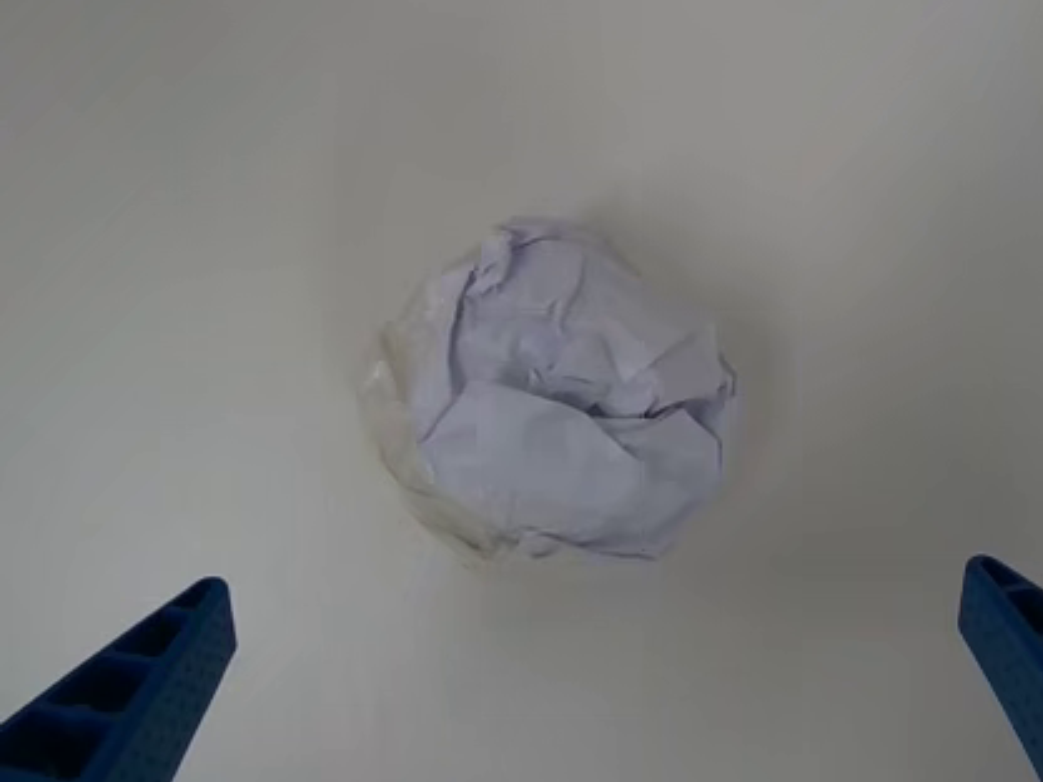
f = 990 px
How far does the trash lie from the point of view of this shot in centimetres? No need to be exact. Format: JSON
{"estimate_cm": 17}
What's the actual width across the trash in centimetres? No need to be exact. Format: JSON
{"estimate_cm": 6}
